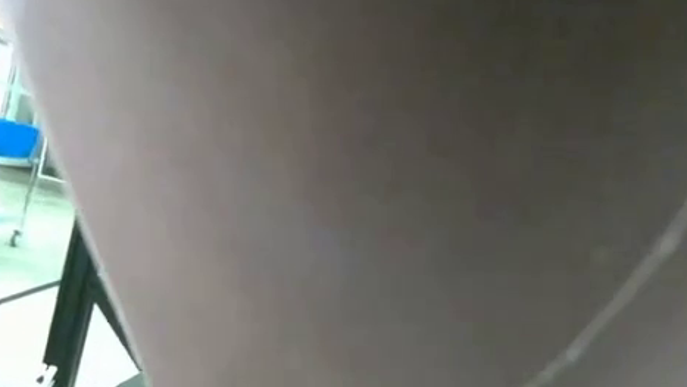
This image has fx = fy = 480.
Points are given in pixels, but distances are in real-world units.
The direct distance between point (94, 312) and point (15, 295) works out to 3.02 m.
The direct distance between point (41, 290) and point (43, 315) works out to 0.40 m.
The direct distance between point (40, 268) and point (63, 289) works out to 3.52 m.
